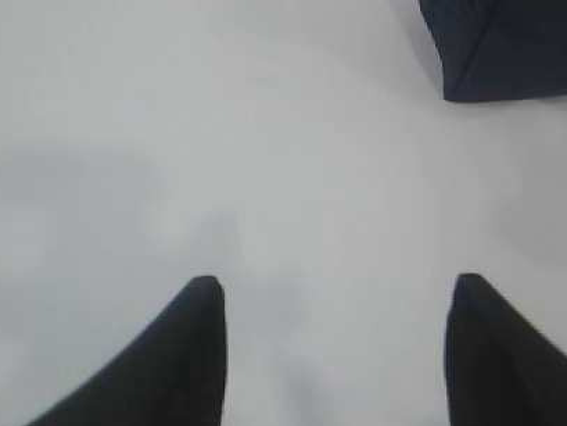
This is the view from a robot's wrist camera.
By my estimate, the spot at pixel (505, 57) is 34.3 centimeters from the camera.
Relative to the camera, the spot at pixel (182, 53) sits at a depth of 42.0 centimeters.
Along the camera's viewing axis, the spot at pixel (387, 422) is 29.9 centimeters out.
Looking at the spot at pixel (21, 199) and the spot at pixel (472, 351), the one further back is the spot at pixel (21, 199).
Looking through the camera, the spot at pixel (142, 218) is about 35.6 centimeters away.
The spot at pixel (7, 60) lies at roughly 42.0 centimeters from the camera.
The real-world distance between the spot at pixel (387, 422) and the spot at pixel (21, 199) is approximately 21.4 centimeters.
